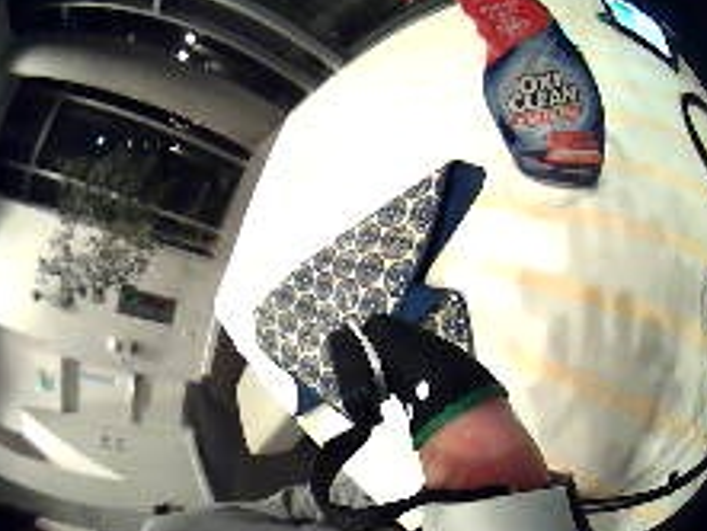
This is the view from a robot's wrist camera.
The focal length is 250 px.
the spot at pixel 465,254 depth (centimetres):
23.9
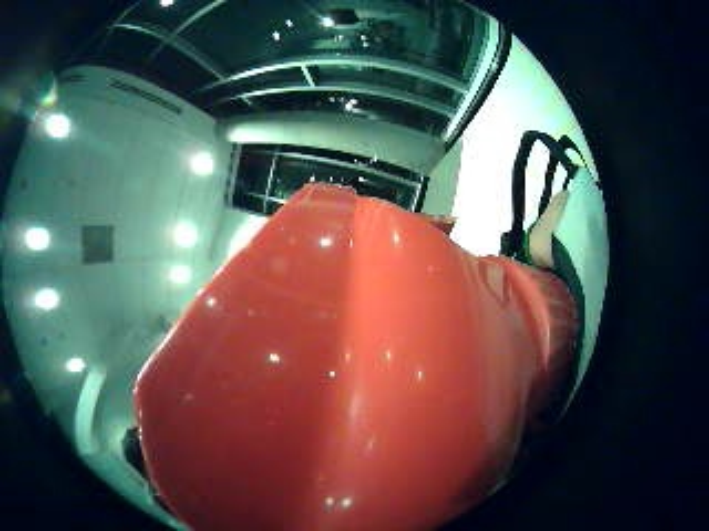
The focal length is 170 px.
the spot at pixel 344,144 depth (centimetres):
207.7
